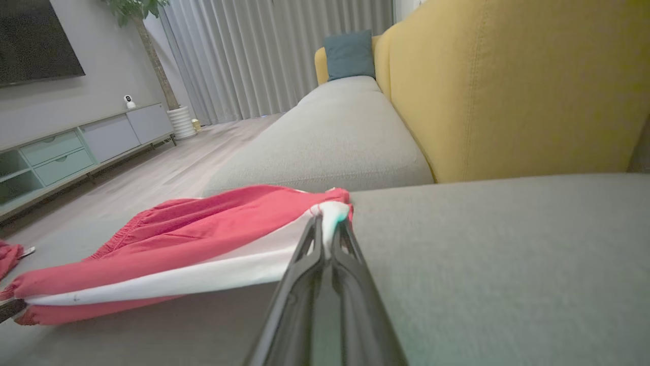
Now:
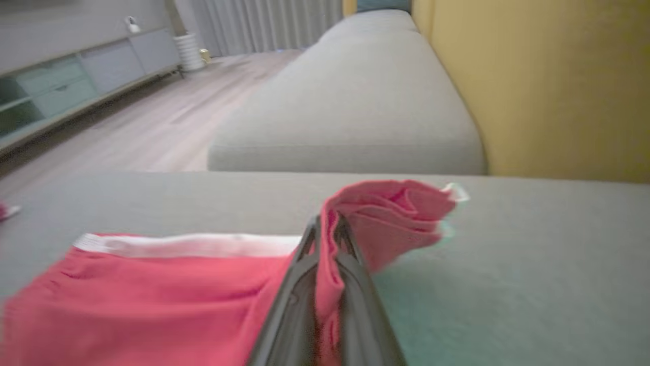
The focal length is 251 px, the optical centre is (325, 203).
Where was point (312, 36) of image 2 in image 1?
[292, 103]
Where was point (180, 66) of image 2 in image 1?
[172, 135]
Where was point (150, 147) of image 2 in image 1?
[144, 207]
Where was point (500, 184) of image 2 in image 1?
[430, 186]
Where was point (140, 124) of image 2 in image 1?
[135, 187]
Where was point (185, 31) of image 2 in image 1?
[177, 105]
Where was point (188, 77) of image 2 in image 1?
[180, 144]
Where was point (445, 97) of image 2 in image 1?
[397, 136]
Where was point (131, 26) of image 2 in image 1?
[128, 103]
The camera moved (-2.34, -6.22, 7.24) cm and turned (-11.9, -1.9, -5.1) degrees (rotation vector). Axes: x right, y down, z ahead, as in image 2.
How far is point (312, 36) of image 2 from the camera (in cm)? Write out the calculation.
Match in image 1: (292, 103)
Lens distortion: small
Without the rotation = (292, 103) rotated by (11.9, 1.9, 5.1) degrees = (310, 34)
Disparity in x = 310 - 312 = -2 px, too small to triangulate
Estimated depth: about 310.5 cm
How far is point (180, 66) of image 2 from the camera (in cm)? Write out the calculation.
Match in image 1: (172, 135)
Lens distortion: small
Without the rotation = (172, 135) rotated by (11.9, 1.9, 5.1) degrees = (180, 62)
Disparity in y = 62 - 66 = -4 px, too small to triangulate
Estimated depth: about 266.4 cm
